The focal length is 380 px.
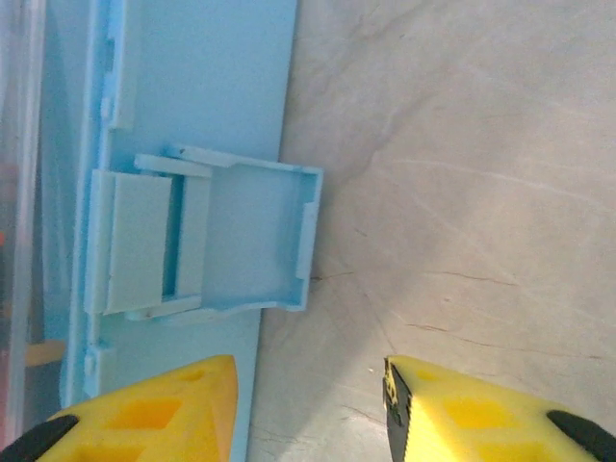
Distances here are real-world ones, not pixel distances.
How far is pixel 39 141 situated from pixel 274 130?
0.231 feet

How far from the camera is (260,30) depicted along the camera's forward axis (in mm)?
121

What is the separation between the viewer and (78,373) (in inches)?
3.42

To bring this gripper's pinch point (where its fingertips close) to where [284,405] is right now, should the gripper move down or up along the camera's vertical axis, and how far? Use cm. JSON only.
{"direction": "down", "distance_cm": 3.1}

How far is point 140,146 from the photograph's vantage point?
8.9 centimetres

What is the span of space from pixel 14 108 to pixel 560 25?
136 mm

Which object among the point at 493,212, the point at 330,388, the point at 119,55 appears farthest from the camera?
the point at 330,388

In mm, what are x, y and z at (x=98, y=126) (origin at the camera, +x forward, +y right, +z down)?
(82, -45, -23)

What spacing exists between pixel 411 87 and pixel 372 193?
3.4 cm

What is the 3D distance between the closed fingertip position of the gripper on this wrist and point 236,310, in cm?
3.3

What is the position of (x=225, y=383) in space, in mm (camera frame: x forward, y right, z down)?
(80, -17, 32)

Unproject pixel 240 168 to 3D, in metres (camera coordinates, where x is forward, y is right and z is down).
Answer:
(0.110, -0.018, -0.018)

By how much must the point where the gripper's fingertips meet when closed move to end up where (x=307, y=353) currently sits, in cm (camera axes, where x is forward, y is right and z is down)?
(4.4, 0.0, 0.9)

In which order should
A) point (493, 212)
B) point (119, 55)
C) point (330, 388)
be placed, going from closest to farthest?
point (119, 55) → point (493, 212) → point (330, 388)

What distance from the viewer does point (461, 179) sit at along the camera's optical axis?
0.106m

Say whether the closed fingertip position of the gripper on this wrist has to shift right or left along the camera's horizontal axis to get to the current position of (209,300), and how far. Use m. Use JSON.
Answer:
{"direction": "left", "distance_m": 0.029}

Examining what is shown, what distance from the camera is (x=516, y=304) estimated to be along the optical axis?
9.8cm

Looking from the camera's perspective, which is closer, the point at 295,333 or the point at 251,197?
the point at 251,197

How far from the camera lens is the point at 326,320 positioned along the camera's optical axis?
0.434 ft

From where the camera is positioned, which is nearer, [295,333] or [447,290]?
[447,290]

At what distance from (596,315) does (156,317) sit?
0.352 ft

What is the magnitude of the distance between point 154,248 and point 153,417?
0.037 metres

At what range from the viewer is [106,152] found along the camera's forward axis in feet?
0.271

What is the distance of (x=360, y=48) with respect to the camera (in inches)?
4.85

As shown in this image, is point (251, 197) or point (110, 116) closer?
point (110, 116)

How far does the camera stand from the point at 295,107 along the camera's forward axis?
0.139 m

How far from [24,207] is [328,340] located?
0.098 meters
